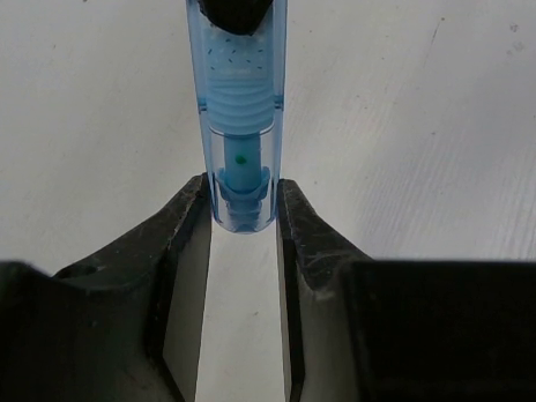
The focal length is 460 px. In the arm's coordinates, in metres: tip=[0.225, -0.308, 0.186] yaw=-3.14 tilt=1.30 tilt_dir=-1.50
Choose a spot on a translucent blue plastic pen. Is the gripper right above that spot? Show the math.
Translucent blue plastic pen: at (238, 69)
Going straight down, the gripper lands at: (245, 189)
Error right in the image ≈ 0.009 m
Error up in the image ≈ 0.023 m
Image right, in the arm's axes = (cos(yaw), sin(yaw)) = (cos(-3.14), sin(-3.14)) = (-1.000, -0.002)
Image up, in the arm's axes = (-sin(yaw), cos(yaw)) = (0.002, -1.000)
Move = error right * image right + error up * image up = 0.009 * (-1.000, -0.002) + 0.023 * (0.002, -1.000) = (-0.009, -0.023) m
Target = tip + move = (0.225, -0.308) + (-0.009, -0.023) = (0.216, -0.331) m
Distance to move = sqrt((-0.009)^2 + (-0.023)^2) = 0.025 m
Lined up (within 0.02 m)? 0.025 >= 0.02, so no
